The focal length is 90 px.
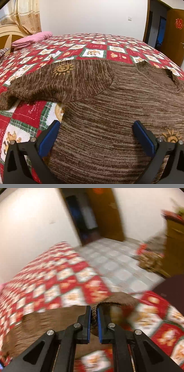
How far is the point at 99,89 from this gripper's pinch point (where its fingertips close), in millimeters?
47

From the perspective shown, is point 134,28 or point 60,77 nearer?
point 60,77

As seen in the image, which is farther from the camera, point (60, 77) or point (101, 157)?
point (60, 77)

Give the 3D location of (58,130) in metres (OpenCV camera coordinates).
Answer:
(-0.039, 0.044, 0.088)

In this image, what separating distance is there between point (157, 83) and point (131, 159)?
0.17m

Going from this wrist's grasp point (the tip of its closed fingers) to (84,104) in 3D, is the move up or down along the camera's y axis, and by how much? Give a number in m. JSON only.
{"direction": "up", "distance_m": 0.026}

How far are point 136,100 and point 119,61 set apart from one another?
150mm

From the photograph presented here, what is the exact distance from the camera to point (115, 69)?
18.7 cm

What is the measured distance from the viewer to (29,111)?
4.34 inches

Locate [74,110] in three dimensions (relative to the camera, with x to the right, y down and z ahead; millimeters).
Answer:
(-23, 23, 107)

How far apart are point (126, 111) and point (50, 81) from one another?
14.1 centimetres

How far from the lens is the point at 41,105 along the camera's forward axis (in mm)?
119

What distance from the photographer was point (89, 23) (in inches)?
55.36

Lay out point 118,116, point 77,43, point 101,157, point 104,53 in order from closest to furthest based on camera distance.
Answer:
point 101,157
point 118,116
point 104,53
point 77,43

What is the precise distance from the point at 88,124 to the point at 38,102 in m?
0.09

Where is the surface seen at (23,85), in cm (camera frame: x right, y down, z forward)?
(-14.5, -1.6, 14.3)

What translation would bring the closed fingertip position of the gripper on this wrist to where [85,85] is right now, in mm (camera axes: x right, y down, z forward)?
(-16, -53, 14)

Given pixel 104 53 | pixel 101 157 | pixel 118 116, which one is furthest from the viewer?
pixel 104 53

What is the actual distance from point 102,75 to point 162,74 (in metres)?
0.19

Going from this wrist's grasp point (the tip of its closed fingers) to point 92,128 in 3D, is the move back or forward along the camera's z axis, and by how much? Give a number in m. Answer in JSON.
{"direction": "back", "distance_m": 0.037}

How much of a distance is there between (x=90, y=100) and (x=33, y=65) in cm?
26.6

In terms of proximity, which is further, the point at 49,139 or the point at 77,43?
the point at 77,43

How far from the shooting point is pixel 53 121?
93 mm

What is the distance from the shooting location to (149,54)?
0.35m

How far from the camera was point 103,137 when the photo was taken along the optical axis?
8.4 cm

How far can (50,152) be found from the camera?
0.224 feet

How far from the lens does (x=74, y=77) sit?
6.19 inches
